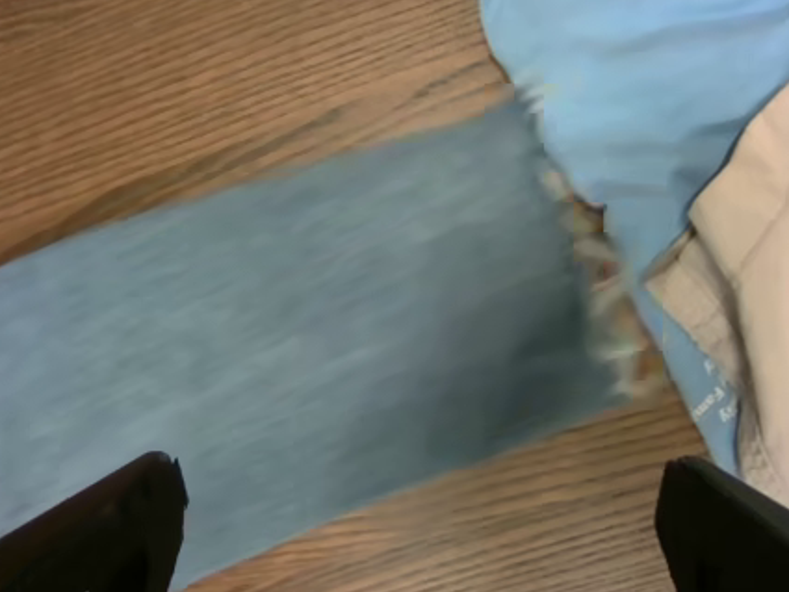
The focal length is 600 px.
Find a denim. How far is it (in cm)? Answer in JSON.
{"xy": [310, 331], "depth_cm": 26.5}
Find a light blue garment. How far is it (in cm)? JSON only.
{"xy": [654, 28], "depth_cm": 23.3}
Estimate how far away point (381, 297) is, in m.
0.261
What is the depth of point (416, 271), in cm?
25.8
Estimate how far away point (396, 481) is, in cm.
26.5
